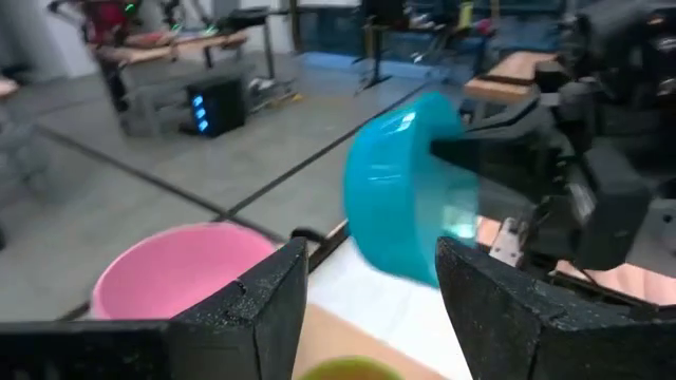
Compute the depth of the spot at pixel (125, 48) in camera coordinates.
Close to 306.9 centimetres.

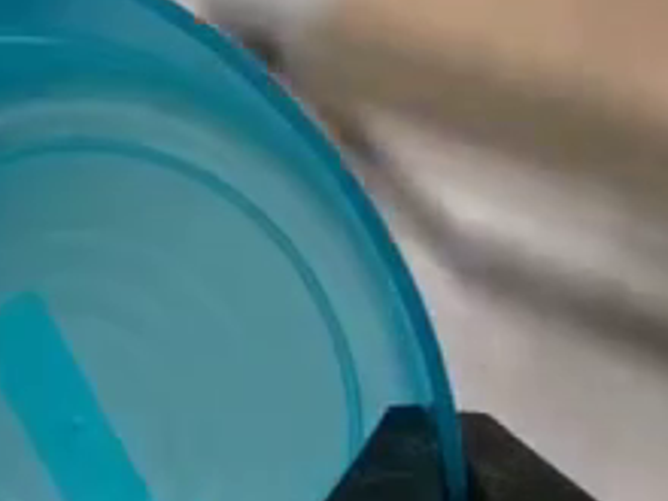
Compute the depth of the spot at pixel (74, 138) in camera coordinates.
Close to 13.4 centimetres.

